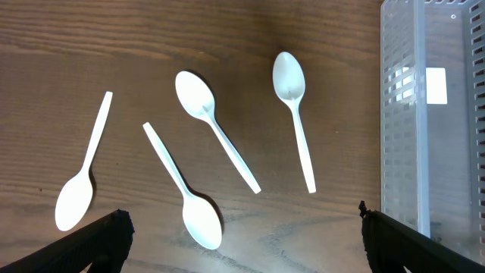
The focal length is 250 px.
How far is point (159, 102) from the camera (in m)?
0.306
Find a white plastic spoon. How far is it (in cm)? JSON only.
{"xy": [289, 79], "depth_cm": 29.4}
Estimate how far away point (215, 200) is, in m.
0.293
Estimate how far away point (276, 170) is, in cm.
29.5
